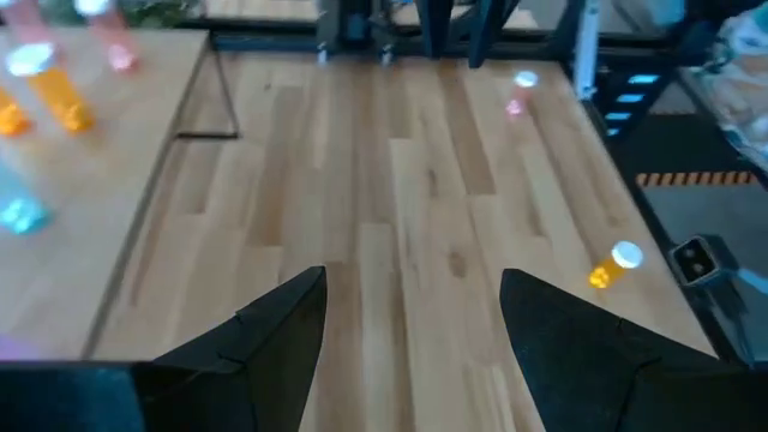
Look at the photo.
Question: Assuming the pink bottle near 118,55 stays put, should the white cap near 628,253 be carried down or up in the picture to reach it?
Answer: Up.

Question: With the gripper held still, toward which side of the image should the pink bottle be moved to come in line with it?
Answer: Right.

Question: which way should the gripper go, right or left, to give the white cap near 628,253 more room?
Answer: Left.

Question: Is it true that advancing the gripper 0.4 meters would make its fingertips undershoot the white cap near 628,253? Answer yes or no.
Answer: No.

